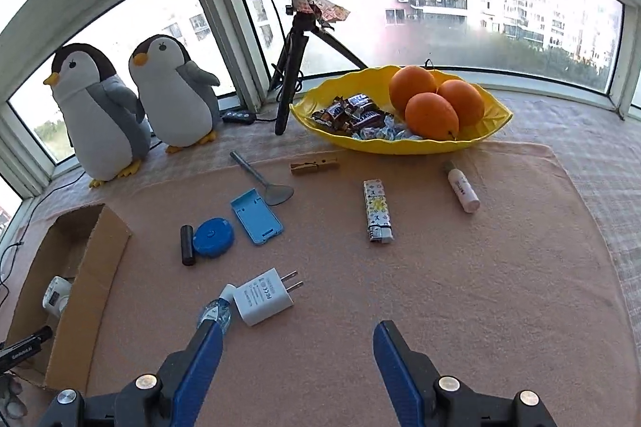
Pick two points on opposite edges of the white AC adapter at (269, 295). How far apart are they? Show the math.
Real size ~ 3.8 cm
Edges: (259, 275), (278, 312)
Size in pixels = sqrt((278 - 259)**2 + (312 - 275)**2) = 42 px
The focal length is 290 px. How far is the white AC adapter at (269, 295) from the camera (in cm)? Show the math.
Depth = focal length * real size / size in pixels = 290 * 3.8 / 42 = 26.2 cm
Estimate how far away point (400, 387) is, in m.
0.080
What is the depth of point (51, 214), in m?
0.530
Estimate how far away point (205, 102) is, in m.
0.425
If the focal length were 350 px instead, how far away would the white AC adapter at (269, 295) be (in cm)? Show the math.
Depth = focal length * real size / size in pixels = 350 * 3.8 / 42 = 31.7 cm
